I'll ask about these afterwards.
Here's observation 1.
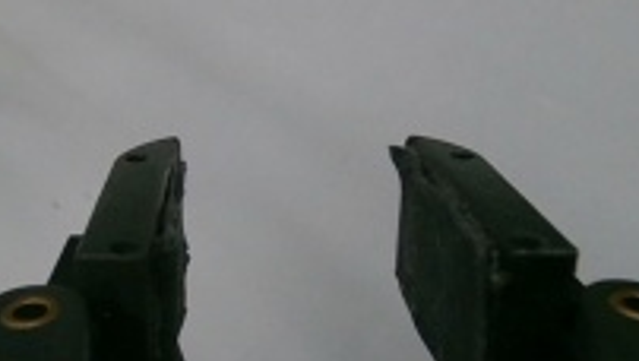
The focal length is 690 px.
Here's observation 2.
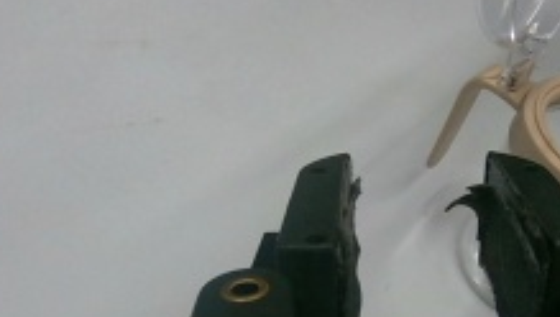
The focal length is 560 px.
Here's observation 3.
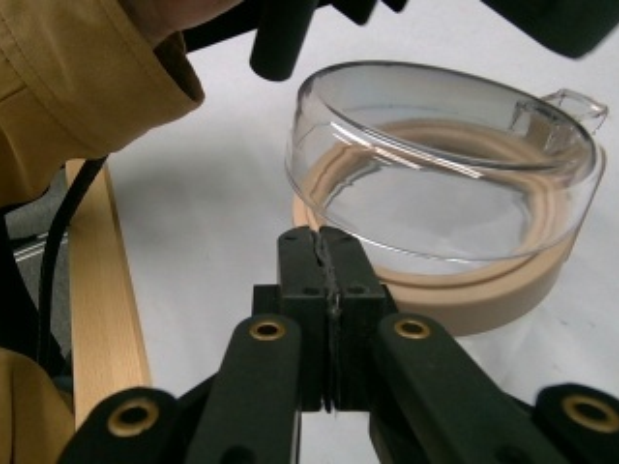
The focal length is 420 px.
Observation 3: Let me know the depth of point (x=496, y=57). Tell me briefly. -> About 35.5 cm from the camera.
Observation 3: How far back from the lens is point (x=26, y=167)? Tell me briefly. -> About 21.1 cm.
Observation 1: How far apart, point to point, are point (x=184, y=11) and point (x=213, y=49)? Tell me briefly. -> That's roughly 2.3 cm.
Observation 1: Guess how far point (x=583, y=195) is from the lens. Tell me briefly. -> Approximately 19.1 cm.
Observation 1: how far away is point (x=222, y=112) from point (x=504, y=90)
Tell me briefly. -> Around 8.5 cm, point to point.
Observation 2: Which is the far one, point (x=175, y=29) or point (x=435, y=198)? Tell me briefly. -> That's point (x=175, y=29).
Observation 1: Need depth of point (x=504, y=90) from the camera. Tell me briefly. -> 21.1 cm.
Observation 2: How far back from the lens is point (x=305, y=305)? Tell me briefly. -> 7.9 cm.
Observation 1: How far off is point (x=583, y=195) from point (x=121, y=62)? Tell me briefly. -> I get 14.9 cm.
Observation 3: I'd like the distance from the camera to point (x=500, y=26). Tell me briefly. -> Approximately 39.2 cm.
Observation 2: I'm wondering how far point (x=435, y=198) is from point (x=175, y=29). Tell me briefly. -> They're about 20.2 cm apart.
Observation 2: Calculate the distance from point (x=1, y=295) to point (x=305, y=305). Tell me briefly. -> Close to 20.2 cm.
